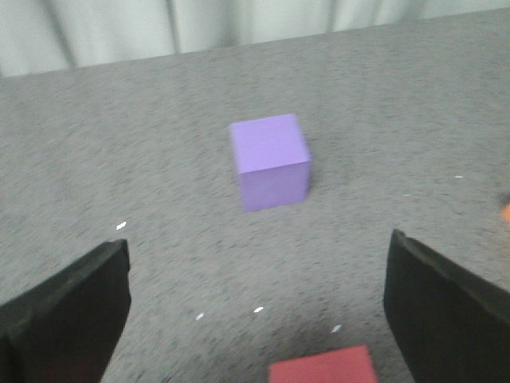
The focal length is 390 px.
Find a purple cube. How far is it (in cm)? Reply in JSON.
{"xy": [272, 155], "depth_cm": 33.7}
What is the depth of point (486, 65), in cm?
49.5
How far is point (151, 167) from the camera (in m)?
0.414
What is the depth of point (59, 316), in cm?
7.1
